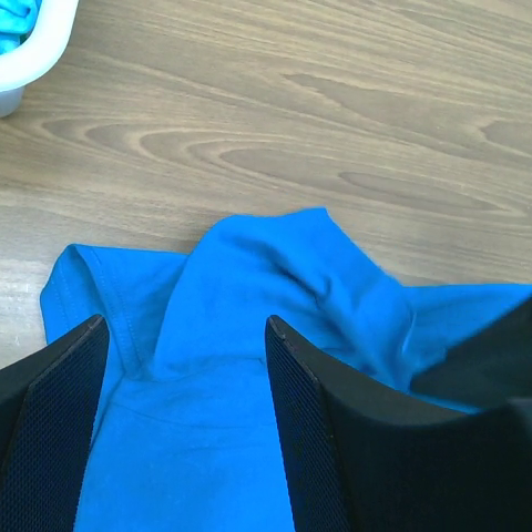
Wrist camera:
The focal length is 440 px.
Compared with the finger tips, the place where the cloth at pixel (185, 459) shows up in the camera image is lower.
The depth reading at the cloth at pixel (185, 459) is 26 centimetres.
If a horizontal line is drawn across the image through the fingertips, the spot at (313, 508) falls below it.
